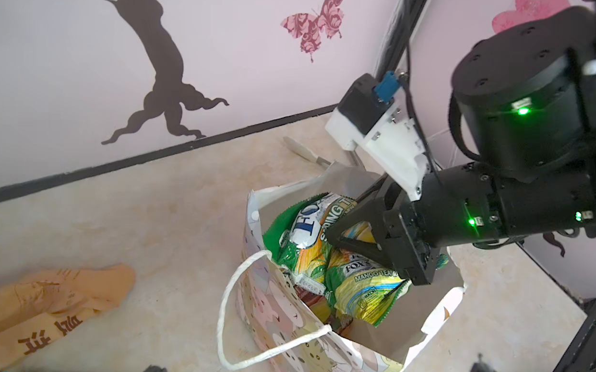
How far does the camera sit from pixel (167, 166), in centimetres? 64.9
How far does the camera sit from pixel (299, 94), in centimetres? 84.8
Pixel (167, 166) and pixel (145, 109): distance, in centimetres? 10.6
